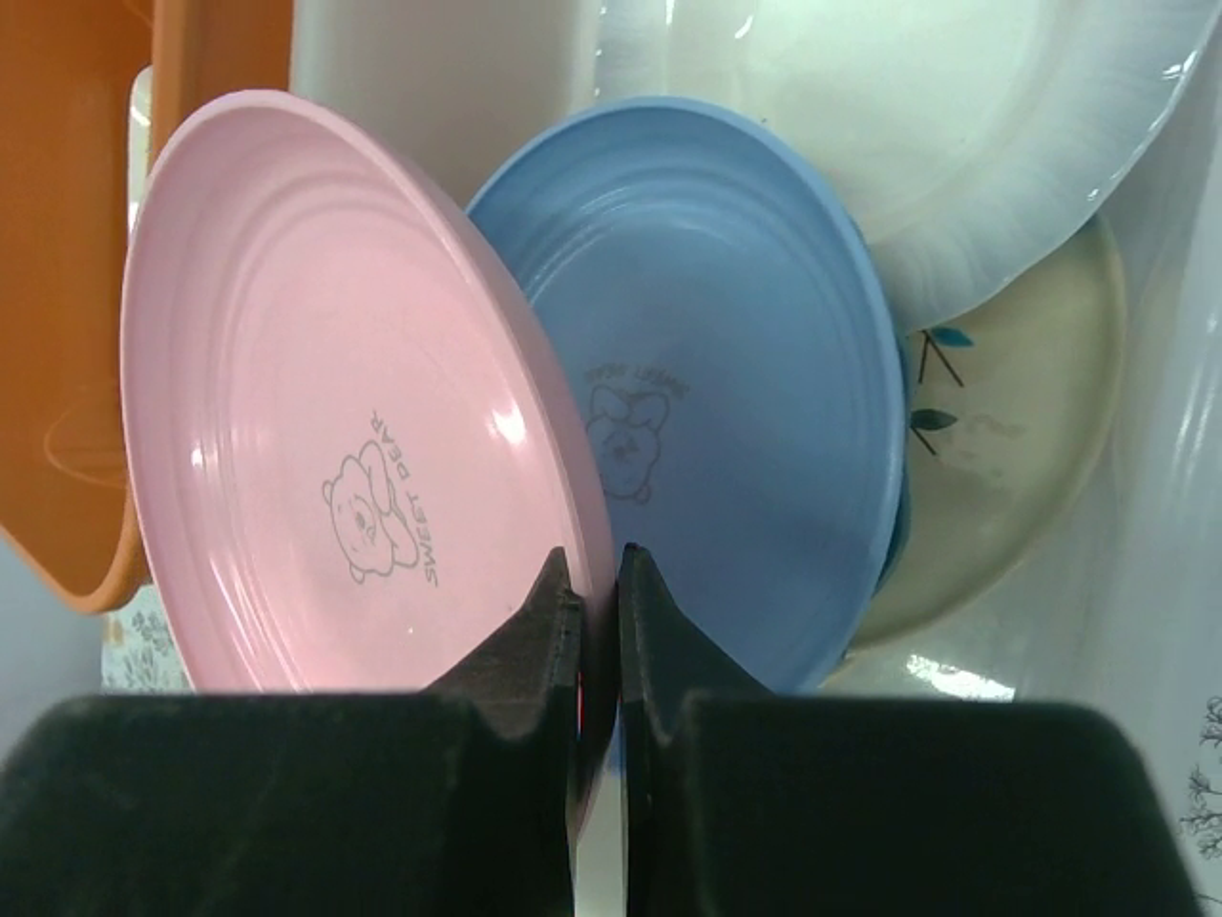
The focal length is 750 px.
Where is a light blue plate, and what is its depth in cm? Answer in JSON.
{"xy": [694, 268], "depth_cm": 21.6}
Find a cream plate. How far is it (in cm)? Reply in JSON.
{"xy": [1016, 390], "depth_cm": 21.9}
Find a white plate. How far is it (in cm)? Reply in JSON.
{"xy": [974, 125], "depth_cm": 20.5}
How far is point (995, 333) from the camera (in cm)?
22.2
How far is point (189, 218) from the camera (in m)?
0.194
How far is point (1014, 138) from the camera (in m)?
0.188
